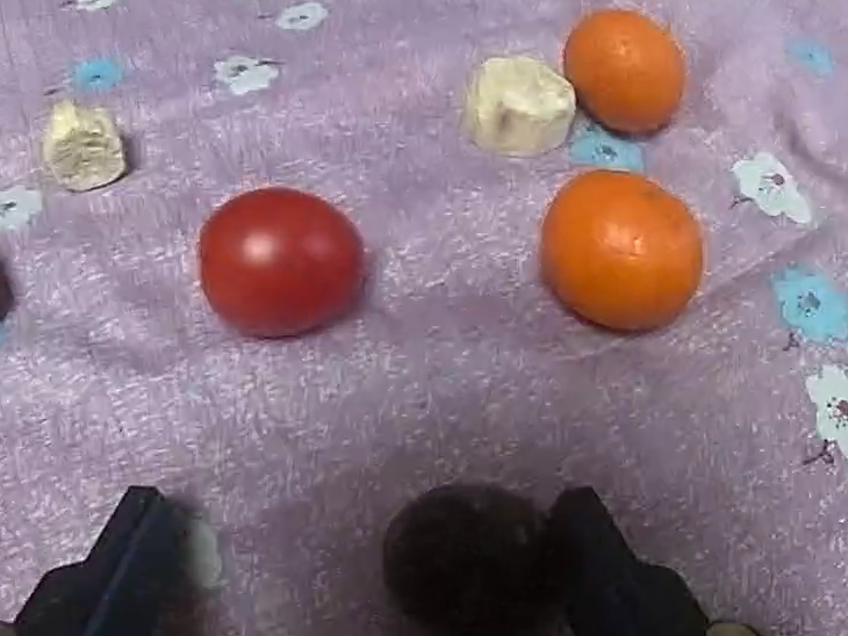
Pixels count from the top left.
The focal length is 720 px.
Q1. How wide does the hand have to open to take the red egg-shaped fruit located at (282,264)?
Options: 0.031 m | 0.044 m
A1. 0.031 m

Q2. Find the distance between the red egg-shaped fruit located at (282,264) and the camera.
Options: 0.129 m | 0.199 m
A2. 0.129 m

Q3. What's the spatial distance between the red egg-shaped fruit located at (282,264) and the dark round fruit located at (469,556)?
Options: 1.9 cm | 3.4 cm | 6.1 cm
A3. 6.1 cm

